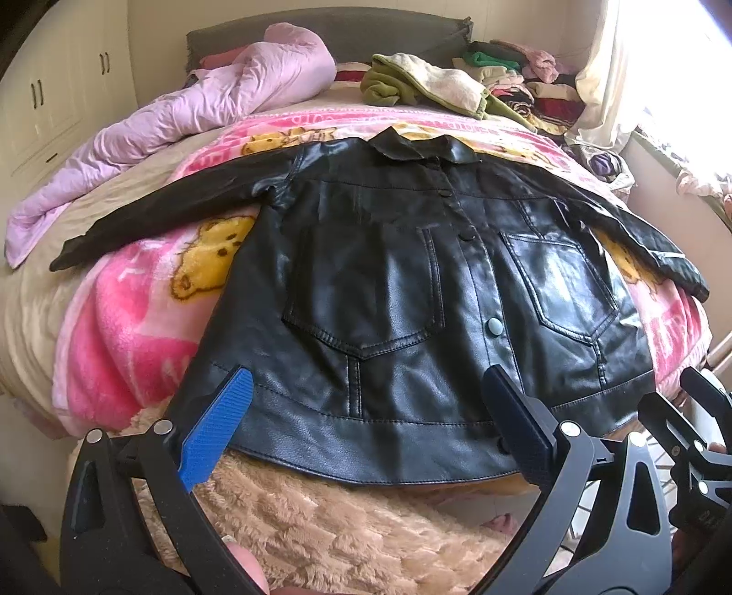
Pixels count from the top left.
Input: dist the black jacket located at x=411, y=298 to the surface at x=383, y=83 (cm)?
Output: roughly 100.8 cm
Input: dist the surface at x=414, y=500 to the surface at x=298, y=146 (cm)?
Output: roughly 48.4 cm
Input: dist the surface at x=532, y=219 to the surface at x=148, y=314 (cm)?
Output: roughly 49.8 cm
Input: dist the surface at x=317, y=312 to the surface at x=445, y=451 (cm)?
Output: roughly 14.3 cm
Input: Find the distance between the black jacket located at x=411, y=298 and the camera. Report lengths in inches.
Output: roughly 9.4 in
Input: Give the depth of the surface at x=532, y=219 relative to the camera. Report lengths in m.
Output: roughly 0.354 m
